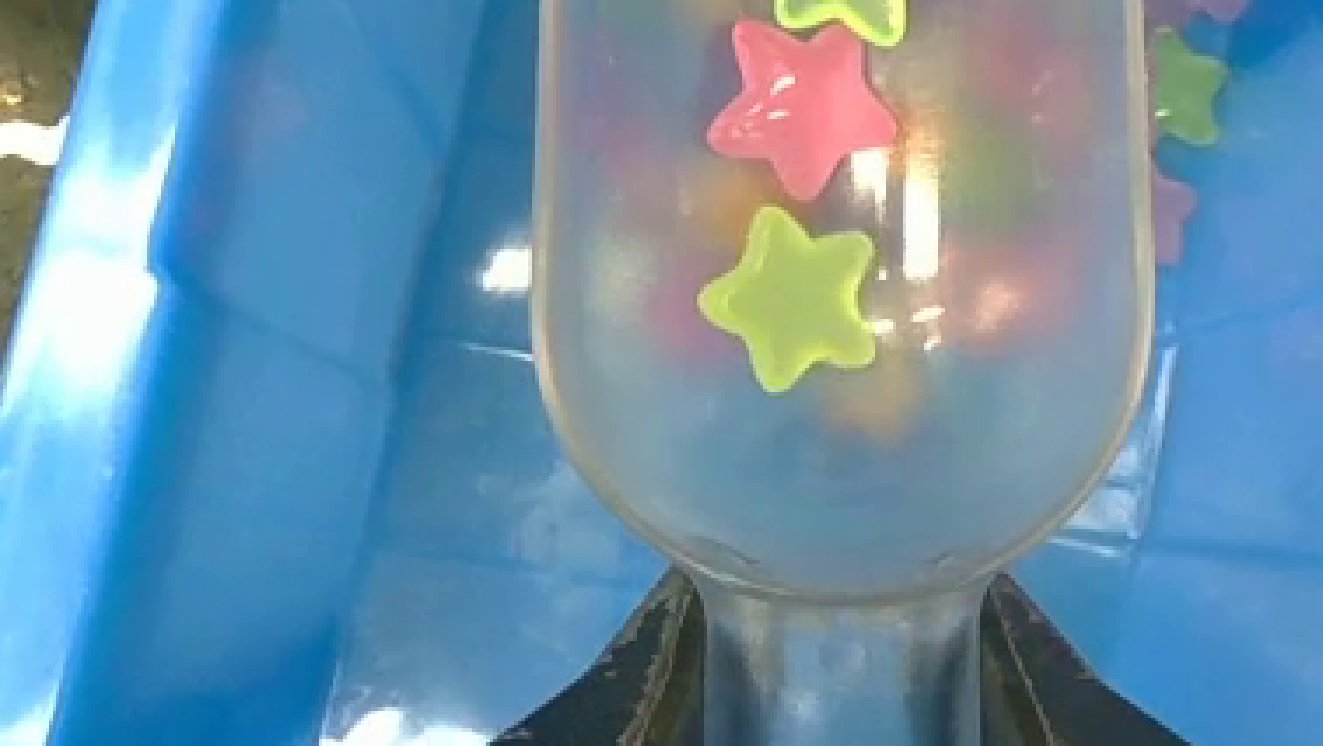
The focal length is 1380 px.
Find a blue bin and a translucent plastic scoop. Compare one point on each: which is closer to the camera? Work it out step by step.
Blue bin: at (281, 537), depth ≈ 17.2 cm
Translucent plastic scoop: at (841, 162), depth ≈ 12.1 cm
Compare the depths: 12.1 < 17.2
Closer: translucent plastic scoop
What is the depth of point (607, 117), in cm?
12.4
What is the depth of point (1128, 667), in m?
0.239
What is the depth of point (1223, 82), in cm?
24.2
